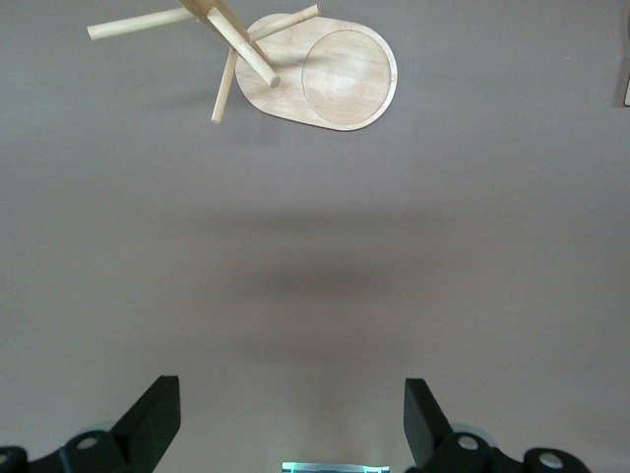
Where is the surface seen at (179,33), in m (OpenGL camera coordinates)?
(-0.184, 0.274, -0.503)

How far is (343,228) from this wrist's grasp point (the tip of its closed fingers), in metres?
0.413

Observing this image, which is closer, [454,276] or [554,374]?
[454,276]

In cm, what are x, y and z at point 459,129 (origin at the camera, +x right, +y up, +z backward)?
(19.5, 15.3, -52.4)

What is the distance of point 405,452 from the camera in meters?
0.673

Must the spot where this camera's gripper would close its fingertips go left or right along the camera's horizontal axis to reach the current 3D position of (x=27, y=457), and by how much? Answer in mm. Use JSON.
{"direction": "left", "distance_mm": 66}

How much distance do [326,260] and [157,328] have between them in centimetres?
30.0

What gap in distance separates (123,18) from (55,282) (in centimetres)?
40.8

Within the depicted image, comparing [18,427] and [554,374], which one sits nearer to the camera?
[554,374]

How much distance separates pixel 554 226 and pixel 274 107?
0.439 m

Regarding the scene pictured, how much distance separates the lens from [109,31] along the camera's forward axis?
30.3 centimetres

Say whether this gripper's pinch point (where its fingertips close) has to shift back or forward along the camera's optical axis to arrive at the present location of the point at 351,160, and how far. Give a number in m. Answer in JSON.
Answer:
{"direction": "forward", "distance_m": 0.376}

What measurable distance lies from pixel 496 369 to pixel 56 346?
734 mm

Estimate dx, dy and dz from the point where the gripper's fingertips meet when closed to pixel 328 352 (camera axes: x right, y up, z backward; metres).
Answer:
(0.027, -0.120, -0.459)

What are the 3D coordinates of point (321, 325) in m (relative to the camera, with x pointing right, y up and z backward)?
(0.005, -0.136, -0.611)

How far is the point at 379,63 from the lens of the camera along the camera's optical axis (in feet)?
1.646

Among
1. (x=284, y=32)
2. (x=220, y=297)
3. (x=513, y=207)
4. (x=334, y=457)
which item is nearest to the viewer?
(x=284, y=32)

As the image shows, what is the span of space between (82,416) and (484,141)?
2.644ft

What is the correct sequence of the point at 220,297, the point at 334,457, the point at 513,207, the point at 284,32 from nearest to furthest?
the point at 284,32 < the point at 513,207 < the point at 220,297 < the point at 334,457

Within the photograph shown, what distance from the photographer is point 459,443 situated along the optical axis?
0.104 meters

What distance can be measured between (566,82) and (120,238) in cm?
67.2

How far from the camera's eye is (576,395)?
2.068ft

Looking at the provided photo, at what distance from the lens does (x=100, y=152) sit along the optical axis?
1.795 ft

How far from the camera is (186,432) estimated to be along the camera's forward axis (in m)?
0.678

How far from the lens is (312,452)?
0.680 metres

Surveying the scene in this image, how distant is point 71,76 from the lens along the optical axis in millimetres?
520

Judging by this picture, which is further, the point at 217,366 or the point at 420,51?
the point at 217,366
